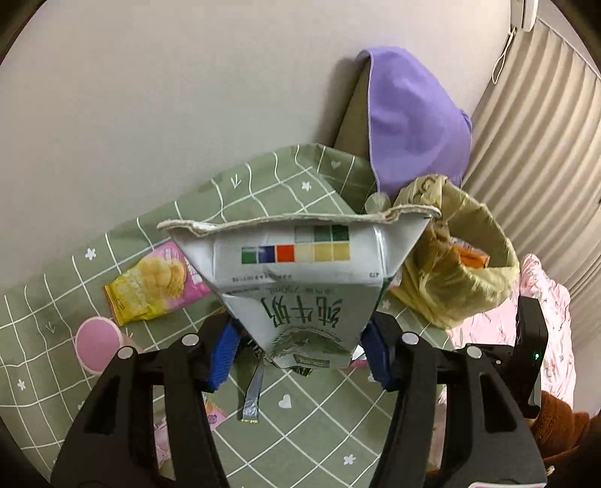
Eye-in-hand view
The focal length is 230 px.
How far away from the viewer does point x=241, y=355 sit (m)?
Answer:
0.209 meters or so.
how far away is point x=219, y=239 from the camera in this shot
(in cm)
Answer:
Point x=219, y=239 sits about 6.7 centimeters away.
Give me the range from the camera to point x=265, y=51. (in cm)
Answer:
17.6 centimeters.
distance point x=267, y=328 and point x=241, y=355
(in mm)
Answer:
Approximately 148 millimeters.
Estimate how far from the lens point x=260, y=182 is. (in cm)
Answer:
27.4 centimeters, roughly.
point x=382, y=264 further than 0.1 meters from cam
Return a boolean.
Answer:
false
